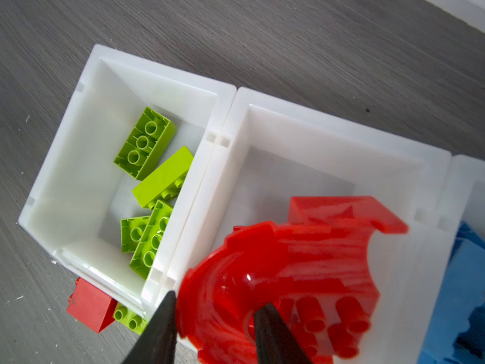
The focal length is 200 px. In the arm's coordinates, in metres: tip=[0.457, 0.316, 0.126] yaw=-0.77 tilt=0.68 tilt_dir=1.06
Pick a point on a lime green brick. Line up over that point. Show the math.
Lime green brick: pixel (153, 132)
Spot straight below the gripper: (214, 299)
Gap right in the picture ≈ -0.082 m
Gap up in the picture ≈ 0.120 m
Picture right, in the arm's axes = (cos(yaw), sin(yaw)) = (cos(-0.77), sin(-0.77)) = (0.718, -0.696)
Picture up, in the arm's axes = (-sin(yaw), cos(yaw)) = (0.696, 0.718)
Move = gap right × picture right + gap up × picture up = -0.082 × (0.718, -0.696) + 0.120 × (0.696, 0.718) = (0.025, 0.143) m
Target = tip + move = (0.457, 0.316) + (0.025, 0.143) = (0.482, 0.459) m
Length of the move = √(0.025² + 0.143²) = 0.145 m
Already lined up (within 0.02 m)? 0.145 ≥ 0.02, so no
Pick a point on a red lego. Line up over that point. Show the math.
Red lego: pixel (91, 305)
Spot straight below the gripper: (214, 299)
Gap right in the picture ≈ -0.129 m
Gap up in the picture ≈ -0.035 m
Picture right, in the arm's axes = (cos(yaw), sin(yaw)) = (cos(-0.77), sin(-0.77)) = (0.718, -0.696)
Picture up, in the arm's axes = (-sin(yaw), cos(yaw)) = (0.696, 0.718)
Move = gap right × picture right + gap up × picture up = -0.129 × (0.718, -0.696) + (-0.035) × (0.696, 0.718) = (-0.117, 0.065) m
Target = tip + move = (0.457, 0.316) + (-0.117, 0.065) = (0.340, 0.381) m
Length of the move = √((-0.117)² + 0.065²) = 0.134 m
Already lined up (within 0.02 m)? 0.134 ≥ 0.02, so no
